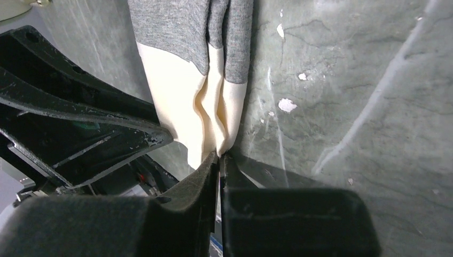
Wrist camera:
From the end effector fingertips to the grey cloth at pixel (x=178, y=25) it is 81 mm.
The distance from the fingertips to the white fleck at pixel (x=287, y=105) is 68 mm.
